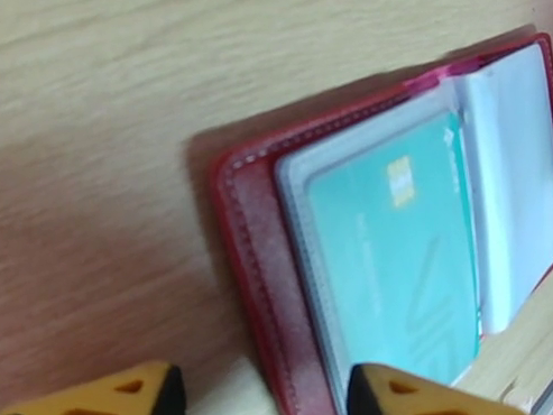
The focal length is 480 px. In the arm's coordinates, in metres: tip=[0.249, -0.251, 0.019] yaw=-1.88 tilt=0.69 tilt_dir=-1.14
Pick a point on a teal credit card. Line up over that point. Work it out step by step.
Teal credit card: pixel (387, 251)
Where the gripper would land: (236, 357)
Offset right in the image ≈ 0.034 m
Offset up in the image ≈ 0.024 m
Image right, in the arm's axes = (cos(yaw), sin(yaw)) = (cos(-1.88), sin(-1.88)) = (-0.304, -0.953)
Image up, in the arm's axes = (-sin(yaw), cos(yaw)) = (0.953, -0.304)
Move = offset right * image right + offset up * image up = 0.034 * (-0.304, -0.953) + 0.024 * (0.953, -0.304) = (0.013, -0.040) m
Target = tip + move = (0.249, -0.251) + (0.013, -0.040) = (0.262, -0.291) m
Distance to move = sqrt(0.013^2 + (-0.040)^2) = 0.042 m
Already lined up (within 0.02 m)? 0.042 >= 0.02, so no
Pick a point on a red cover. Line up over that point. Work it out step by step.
Red cover: pixel (249, 211)
Where the gripper would land: (236, 357)
Offset right in the image ≈ -0.001 m
Offset up in the image ≈ 0.035 m
Image right, in the arm's axes = (cos(yaw), sin(yaw)) = (cos(-1.88), sin(-1.88)) = (-0.304, -0.953)
Image up, in the arm's axes = (-sin(yaw), cos(yaw)) = (0.953, -0.304)
Move = offset right * image right + offset up * image up = -0.001 * (-0.304, -0.953) + 0.035 * (0.953, -0.304) = (0.034, -0.010) m
Target = tip + move = (0.249, -0.251) + (0.034, -0.010) = (0.283, -0.261) m
Distance to move = sqrt(0.034^2 + (-0.010)^2) = 0.035 m
Already lined up (within 0.02 m)? 0.035 >= 0.02, so no
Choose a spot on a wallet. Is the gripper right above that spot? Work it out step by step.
Wallet: pixel (496, 79)
Where the gripper would land: (236, 357)
Offset right in the image ≈ 0.087 m
Offset up in the image ≈ 0.070 m
Image right, in the arm's axes = (cos(yaw), sin(yaw)) = (cos(-1.88), sin(-1.88)) = (-0.304, -0.953)
Image up, in the arm's axes = (-sin(yaw), cos(yaw)) = (0.953, -0.304)
Move = offset right * image right + offset up * image up = 0.087 * (-0.304, -0.953) + 0.070 * (0.953, -0.304) = (0.040, -0.104) m
Target = tip + move = (0.249, -0.251) + (0.040, -0.104) = (0.289, -0.355) m
Distance to move = sqrt(0.040^2 + (-0.104)^2) = 0.111 m
Lined up (within 0.02 m)? 0.111 >= 0.02, so no
